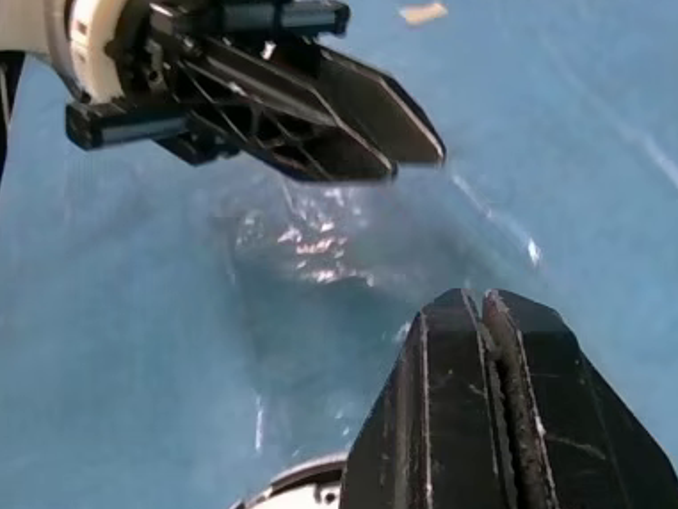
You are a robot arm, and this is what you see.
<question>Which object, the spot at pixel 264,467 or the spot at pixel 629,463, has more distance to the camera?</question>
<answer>the spot at pixel 264,467</answer>
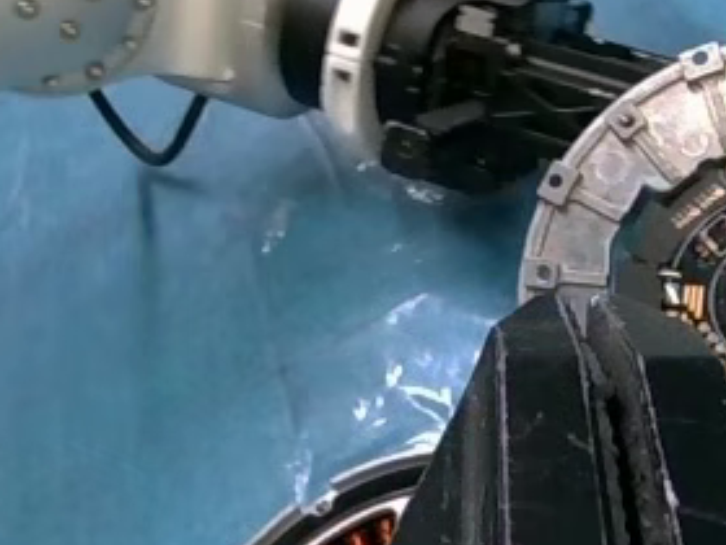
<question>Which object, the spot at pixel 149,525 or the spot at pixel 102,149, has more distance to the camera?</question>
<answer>the spot at pixel 102,149</answer>
